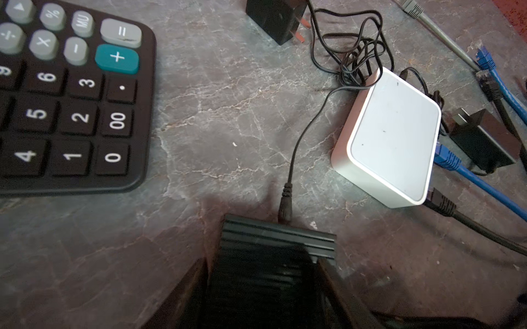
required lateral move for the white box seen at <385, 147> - right
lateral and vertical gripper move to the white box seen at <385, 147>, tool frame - right: 9.7 centimetres; up: 3.3 centimetres
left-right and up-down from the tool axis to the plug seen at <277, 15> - right: 1.7 centimetres; up: 12.4 centimetres
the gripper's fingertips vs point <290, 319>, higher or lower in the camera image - higher
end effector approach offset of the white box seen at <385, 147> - 7.1 centimetres
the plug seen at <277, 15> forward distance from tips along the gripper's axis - 14.4 centimetres
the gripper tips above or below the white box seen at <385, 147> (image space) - below
